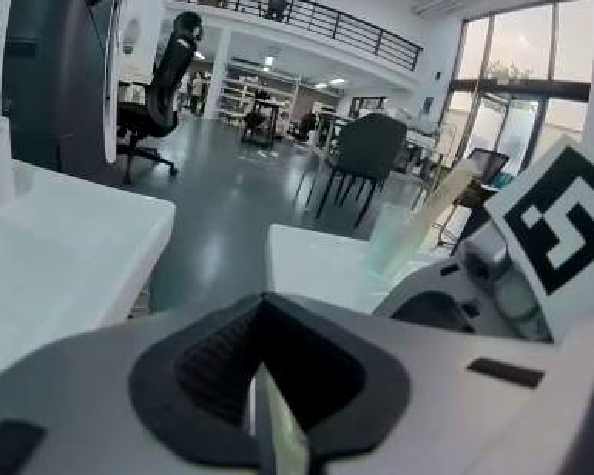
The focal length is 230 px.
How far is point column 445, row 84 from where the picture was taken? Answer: 410.4 cm
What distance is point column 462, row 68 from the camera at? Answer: 380.6 cm
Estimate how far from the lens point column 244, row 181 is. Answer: 185.4 cm
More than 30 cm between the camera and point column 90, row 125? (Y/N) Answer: Y
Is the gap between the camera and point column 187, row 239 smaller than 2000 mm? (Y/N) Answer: Y
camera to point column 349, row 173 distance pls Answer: 142.4 cm
